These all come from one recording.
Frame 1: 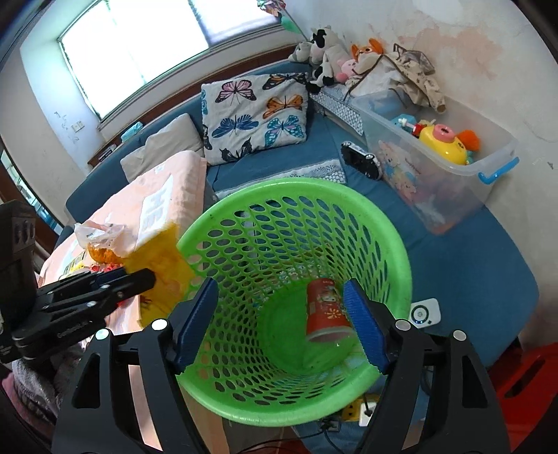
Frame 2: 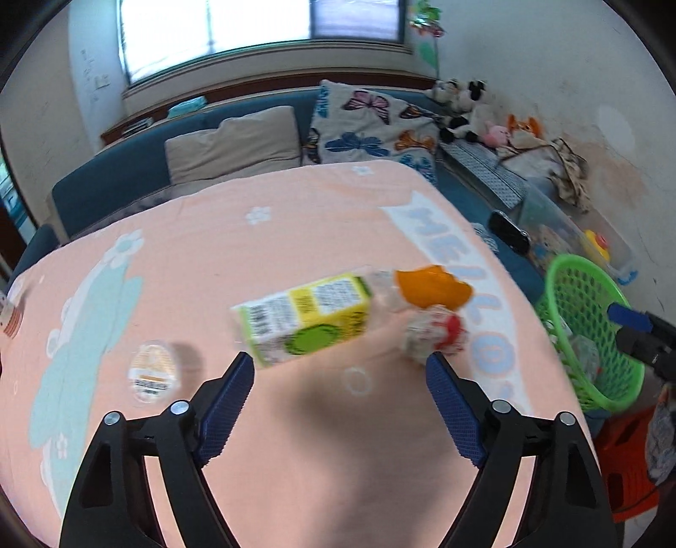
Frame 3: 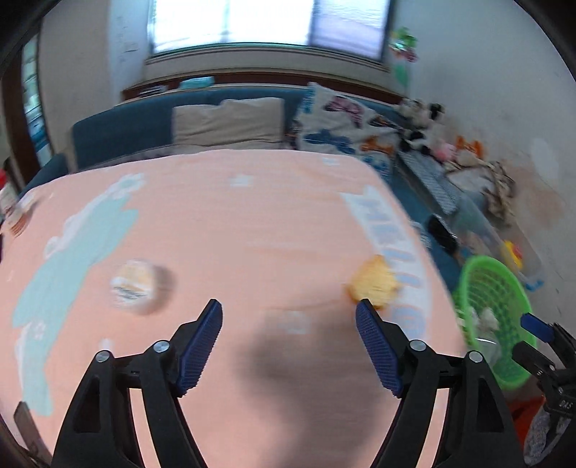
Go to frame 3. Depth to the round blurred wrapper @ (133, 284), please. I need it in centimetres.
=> 20.2 centimeters
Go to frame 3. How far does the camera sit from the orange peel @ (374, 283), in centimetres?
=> 25.8 centimeters
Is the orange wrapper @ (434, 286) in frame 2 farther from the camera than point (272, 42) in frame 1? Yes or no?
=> No
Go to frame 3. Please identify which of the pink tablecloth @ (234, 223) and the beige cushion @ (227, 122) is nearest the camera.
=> The pink tablecloth
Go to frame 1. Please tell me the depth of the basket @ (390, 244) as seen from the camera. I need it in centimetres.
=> 17.3 centimeters
